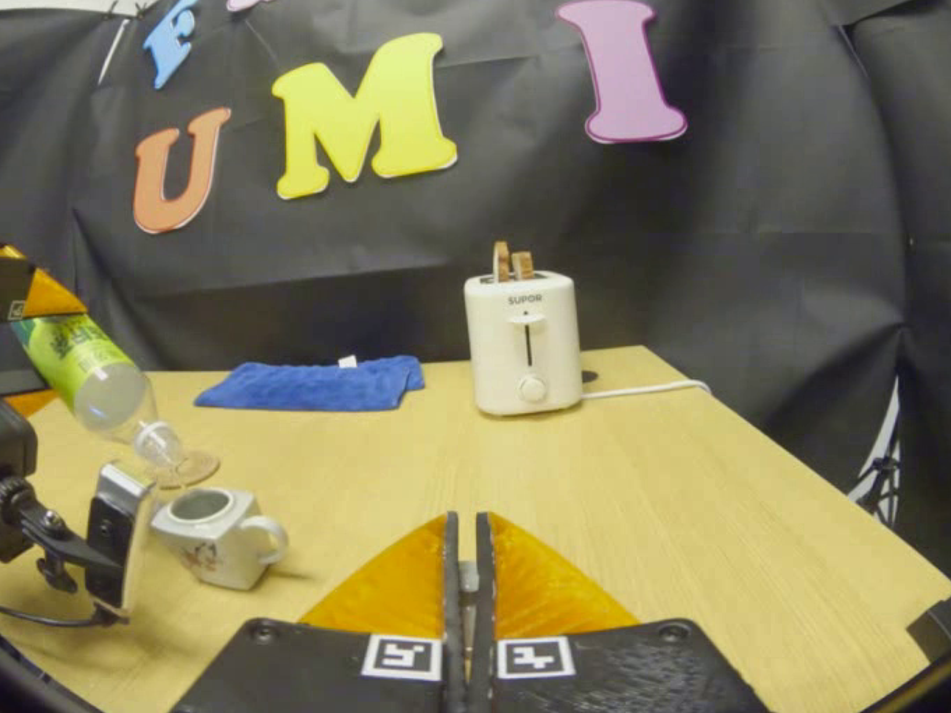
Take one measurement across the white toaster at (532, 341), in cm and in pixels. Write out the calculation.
Physical size ~ 12.0 cm
Edges: (469, 348), (578, 337)
Size in pixels = sqrt((578 - 469)**2 + (348 - 337)**2) = 110 px
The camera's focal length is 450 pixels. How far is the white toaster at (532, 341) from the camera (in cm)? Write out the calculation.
Depth = focal length * physical size / size in pixels = 450 * 12.0 / 110 = 49.1 cm
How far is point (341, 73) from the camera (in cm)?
69.6
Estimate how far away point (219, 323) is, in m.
0.815
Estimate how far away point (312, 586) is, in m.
0.213
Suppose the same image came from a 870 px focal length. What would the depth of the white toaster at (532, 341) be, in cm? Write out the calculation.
Depth = focal length * physical size / size in pixels = 870 * 12.0 / 110 = 94.9 cm
